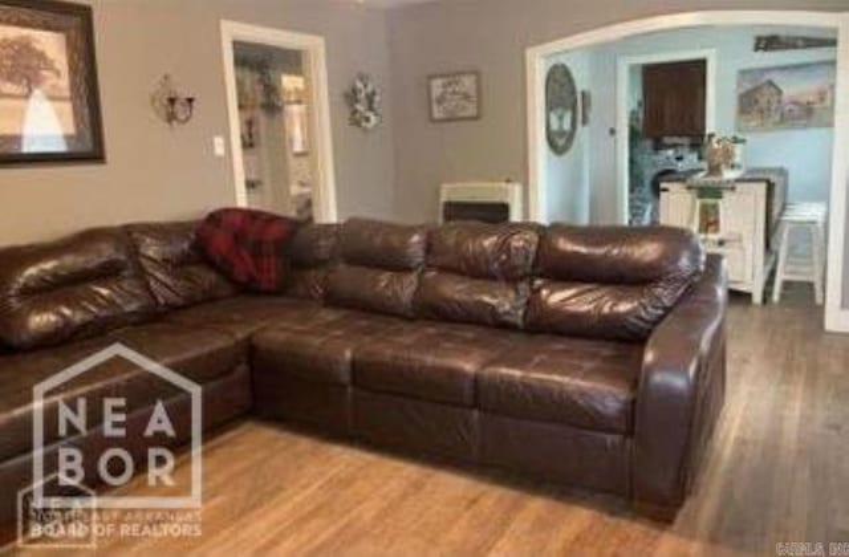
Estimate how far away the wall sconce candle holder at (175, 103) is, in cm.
411.3
